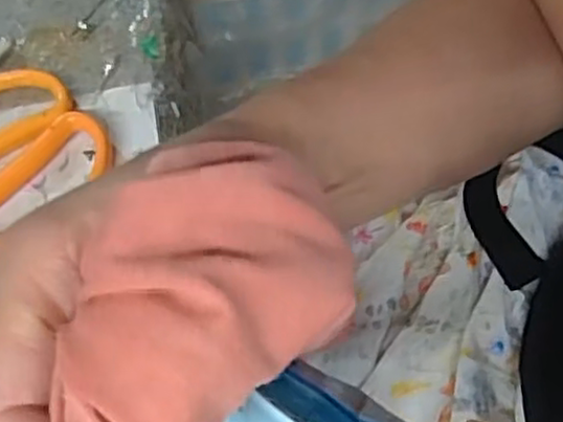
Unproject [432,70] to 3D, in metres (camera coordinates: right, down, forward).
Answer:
(0.056, -0.052, 0.272)

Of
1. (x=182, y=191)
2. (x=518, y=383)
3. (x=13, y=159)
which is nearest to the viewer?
(x=182, y=191)

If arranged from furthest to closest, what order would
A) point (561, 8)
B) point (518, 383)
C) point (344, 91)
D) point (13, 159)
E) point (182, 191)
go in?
point (518, 383) → point (13, 159) → point (561, 8) → point (344, 91) → point (182, 191)

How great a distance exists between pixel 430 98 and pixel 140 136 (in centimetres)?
16.5

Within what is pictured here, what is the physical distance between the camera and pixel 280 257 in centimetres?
15.7

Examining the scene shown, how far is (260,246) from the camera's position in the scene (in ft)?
0.515

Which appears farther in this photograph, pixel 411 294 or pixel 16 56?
pixel 411 294

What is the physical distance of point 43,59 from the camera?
39.8cm

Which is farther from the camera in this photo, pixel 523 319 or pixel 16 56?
pixel 523 319

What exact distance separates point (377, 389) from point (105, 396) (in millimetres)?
328

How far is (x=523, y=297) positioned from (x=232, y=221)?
0.342 m

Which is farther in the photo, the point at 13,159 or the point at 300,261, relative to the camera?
the point at 13,159

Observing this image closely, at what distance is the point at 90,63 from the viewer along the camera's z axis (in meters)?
0.396

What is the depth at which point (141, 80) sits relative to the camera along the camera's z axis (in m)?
0.387

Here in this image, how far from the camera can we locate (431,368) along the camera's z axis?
17.46 inches

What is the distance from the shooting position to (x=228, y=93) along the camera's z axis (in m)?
0.569

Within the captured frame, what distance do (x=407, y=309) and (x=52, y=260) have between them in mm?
335

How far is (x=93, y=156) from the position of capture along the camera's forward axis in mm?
368

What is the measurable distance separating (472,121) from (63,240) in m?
0.175

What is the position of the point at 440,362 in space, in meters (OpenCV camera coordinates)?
(0.096, 0.092, 0.443)

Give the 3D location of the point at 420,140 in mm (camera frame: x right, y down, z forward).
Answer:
(50, -25, 264)

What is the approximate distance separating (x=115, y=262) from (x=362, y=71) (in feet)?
0.469

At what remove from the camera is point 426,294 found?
1.507 ft
